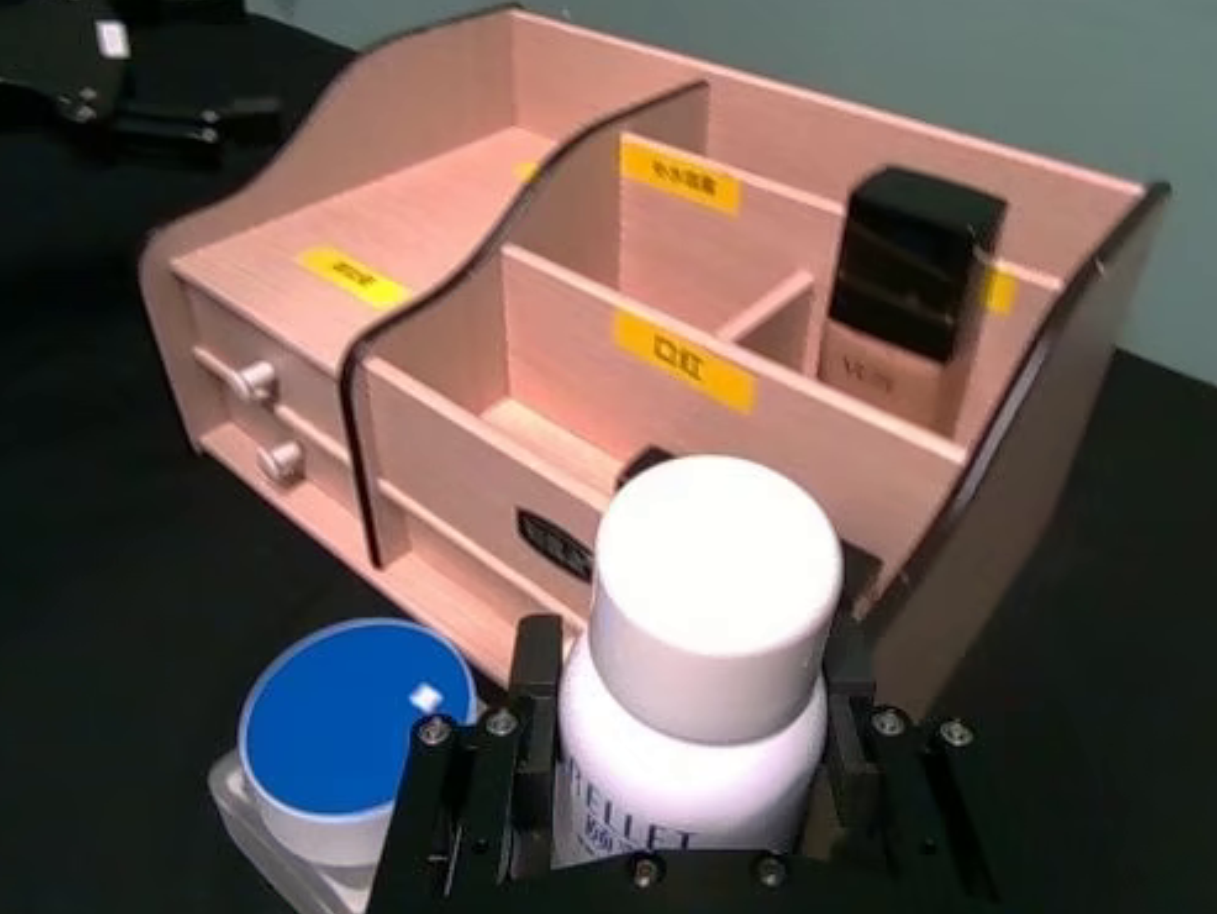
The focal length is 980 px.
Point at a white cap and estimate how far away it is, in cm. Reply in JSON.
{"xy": [714, 665], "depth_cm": 12.2}
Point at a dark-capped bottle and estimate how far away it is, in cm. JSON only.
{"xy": [909, 302], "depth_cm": 25.9}
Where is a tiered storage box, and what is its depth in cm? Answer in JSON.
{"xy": [452, 218], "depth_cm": 37.6}
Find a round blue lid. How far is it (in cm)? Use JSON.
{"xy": [354, 734], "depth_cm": 22.3}
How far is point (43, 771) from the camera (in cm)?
27.1
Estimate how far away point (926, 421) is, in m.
0.27
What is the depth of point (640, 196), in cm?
34.6
